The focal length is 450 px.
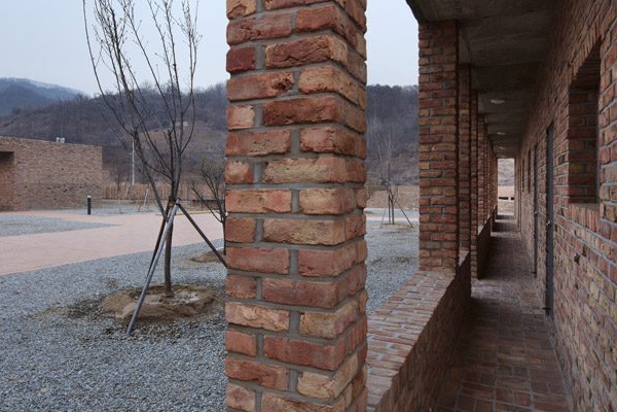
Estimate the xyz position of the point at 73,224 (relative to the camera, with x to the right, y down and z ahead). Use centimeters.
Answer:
(-800, 61, 1472)

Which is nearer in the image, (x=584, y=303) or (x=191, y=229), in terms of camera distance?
(x=584, y=303)

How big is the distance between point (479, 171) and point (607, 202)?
7034 millimetres

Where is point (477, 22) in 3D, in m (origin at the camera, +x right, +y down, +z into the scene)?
(1.66, -1.81, 4.44)

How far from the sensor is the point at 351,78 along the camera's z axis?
131cm

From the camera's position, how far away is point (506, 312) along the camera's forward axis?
5.15 meters

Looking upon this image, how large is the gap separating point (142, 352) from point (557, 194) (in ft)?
12.0

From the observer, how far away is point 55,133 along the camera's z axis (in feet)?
194

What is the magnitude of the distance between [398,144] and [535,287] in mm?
59989

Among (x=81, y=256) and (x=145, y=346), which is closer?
(x=145, y=346)

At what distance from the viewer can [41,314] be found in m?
4.59

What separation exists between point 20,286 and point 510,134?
11.4 m

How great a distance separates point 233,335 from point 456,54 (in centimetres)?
388

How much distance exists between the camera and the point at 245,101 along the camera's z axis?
1.26m

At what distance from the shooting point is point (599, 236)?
88.5 inches

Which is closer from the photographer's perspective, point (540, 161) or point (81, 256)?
point (540, 161)

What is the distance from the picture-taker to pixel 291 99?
1.18m

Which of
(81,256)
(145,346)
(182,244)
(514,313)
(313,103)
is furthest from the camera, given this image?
(182,244)

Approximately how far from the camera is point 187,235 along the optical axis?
12.3 meters

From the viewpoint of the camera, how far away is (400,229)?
1454cm

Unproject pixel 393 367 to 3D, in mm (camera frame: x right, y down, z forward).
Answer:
(376, 721, 2050)

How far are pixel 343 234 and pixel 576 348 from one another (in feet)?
7.78

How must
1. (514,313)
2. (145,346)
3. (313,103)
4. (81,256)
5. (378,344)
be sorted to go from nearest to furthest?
(313,103) → (378,344) → (145,346) → (514,313) → (81,256)
